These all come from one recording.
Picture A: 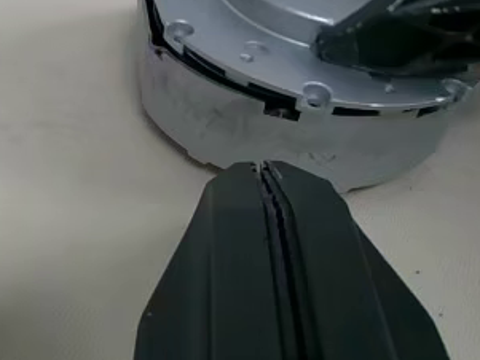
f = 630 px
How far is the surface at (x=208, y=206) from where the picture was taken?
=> approx. 80 millimeters
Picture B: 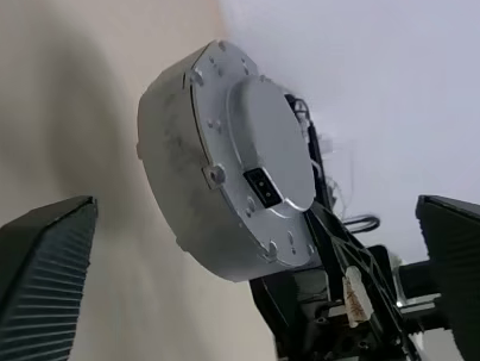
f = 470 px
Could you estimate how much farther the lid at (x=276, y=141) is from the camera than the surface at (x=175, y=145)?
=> approx. 25 millimeters
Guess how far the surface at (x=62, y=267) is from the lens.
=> approx. 79 millimeters
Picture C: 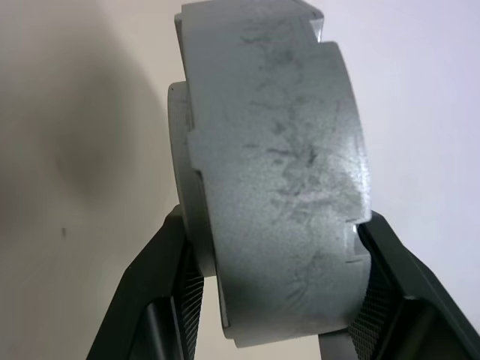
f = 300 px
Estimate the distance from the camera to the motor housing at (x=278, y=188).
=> approx. 56 millimeters
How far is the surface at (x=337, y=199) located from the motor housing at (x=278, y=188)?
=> approx. 12 millimeters
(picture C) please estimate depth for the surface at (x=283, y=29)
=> approx. 63 millimeters
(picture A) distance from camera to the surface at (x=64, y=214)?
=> approx. 139 millimeters
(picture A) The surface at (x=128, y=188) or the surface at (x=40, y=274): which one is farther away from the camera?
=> the surface at (x=128, y=188)
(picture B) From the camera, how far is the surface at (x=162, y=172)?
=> approx. 137 millimeters
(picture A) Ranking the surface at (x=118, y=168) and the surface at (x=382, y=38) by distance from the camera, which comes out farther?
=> the surface at (x=118, y=168)
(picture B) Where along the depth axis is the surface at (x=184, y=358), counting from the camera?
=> approx. 276 millimeters
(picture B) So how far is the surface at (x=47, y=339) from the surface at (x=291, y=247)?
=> approx. 94 millimeters
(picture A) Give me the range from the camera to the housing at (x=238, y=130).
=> approx. 140 millimeters
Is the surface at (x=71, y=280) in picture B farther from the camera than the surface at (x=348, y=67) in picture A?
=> nope
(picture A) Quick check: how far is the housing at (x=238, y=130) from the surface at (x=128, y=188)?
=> approx. 30 millimeters
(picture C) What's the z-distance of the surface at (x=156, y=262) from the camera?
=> approx. 66 millimeters
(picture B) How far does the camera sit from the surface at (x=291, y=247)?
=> approx. 152 millimeters
